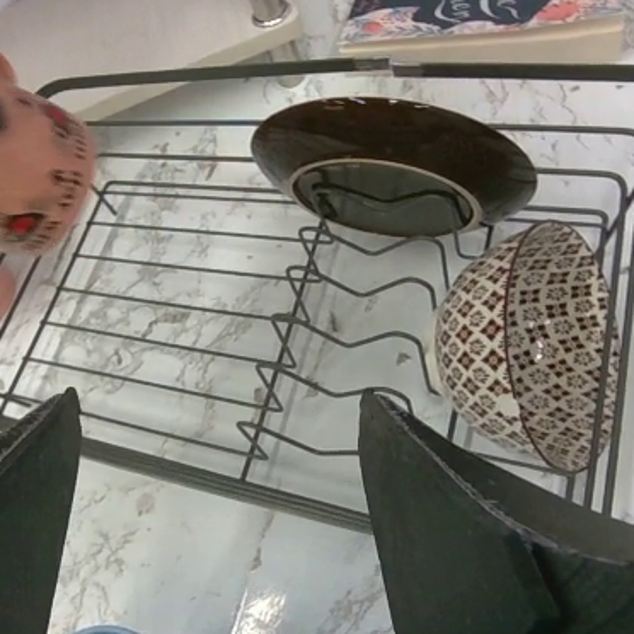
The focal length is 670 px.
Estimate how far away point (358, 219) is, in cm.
41.2
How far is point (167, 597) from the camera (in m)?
0.394
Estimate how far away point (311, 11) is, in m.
0.599
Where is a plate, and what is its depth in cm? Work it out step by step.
Position in the image: (392, 164)
Edges: (253, 152), (537, 184)
Size in pixels = √((537 - 253)² + (184 - 152)²) = 286 px
Physical size ≈ 15.3 cm
Depth = focal length × physical size / size in pixels = 670 × 15.3 / 286 = 35.8 cm
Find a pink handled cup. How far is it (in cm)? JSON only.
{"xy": [16, 183], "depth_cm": 25.8}
